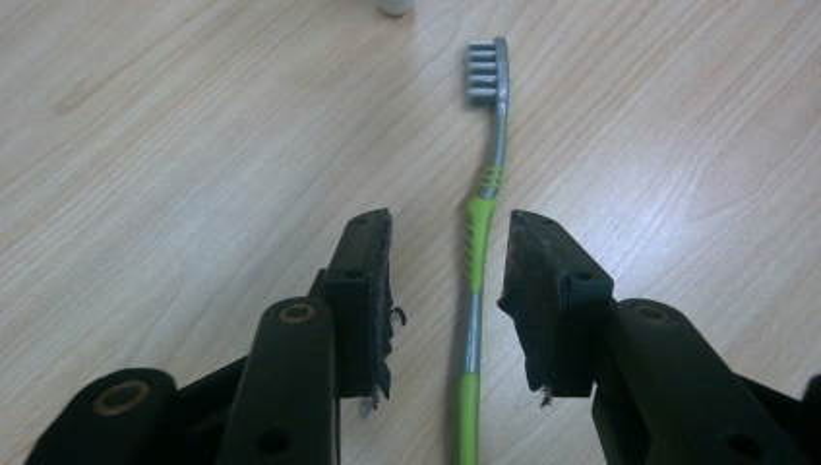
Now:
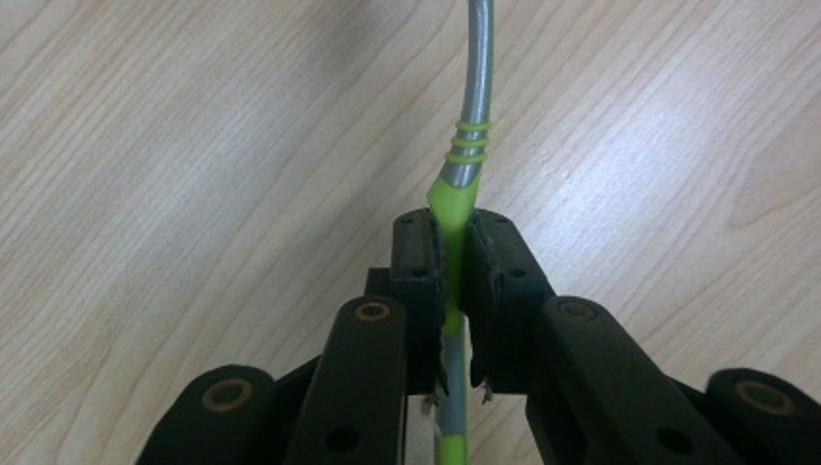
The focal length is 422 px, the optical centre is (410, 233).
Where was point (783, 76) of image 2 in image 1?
[721, 108]
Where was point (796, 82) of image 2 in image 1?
[731, 112]
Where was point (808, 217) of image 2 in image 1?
[751, 214]
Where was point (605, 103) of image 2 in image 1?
[587, 120]
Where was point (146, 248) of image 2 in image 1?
[226, 211]
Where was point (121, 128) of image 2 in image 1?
[221, 121]
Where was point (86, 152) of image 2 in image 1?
[192, 136]
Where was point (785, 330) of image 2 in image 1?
[742, 306]
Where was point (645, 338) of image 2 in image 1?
hidden
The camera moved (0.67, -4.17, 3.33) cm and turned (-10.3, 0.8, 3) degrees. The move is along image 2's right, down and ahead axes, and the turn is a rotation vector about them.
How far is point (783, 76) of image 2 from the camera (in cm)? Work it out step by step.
Match in image 1: (721, 108)
Lens distortion: small
With the camera's turn undone = (721, 108) rotated by (10.3, -0.8, -3) degrees = (726, 4)
Parallax in y = 4 - 76 = -72 px
Pixels from centre = 4 - 233 = -229 px
Depth = (focal length * move down - pixels from centre * move ahead) / parallax = (422 * (-4.17) - (-229) * 3.33) / (-72) = (-1759.74 - (-762.57)) / (-72) = -997.17 / (-72) = 13.8 cm
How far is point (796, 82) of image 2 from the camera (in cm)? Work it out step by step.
Match in image 1: (731, 112)
Lens distortion: small
With the camera's turn undone = (731, 112) rotated by (10.3, -0.8, -3) degrees = (736, 8)
Parallax in y = 8 - 82 = -74 px
Pixels from centre = 8 - 233 = -225 px
Depth = (focal length * move down - pixels from centre * move ahead) / parallax = (422 * (-4.17) - (-225) * 3.33) / (-74) = (-1759.74 - (-749.25)) / (-74) = -1010.49 / (-74) = 13.7 cm
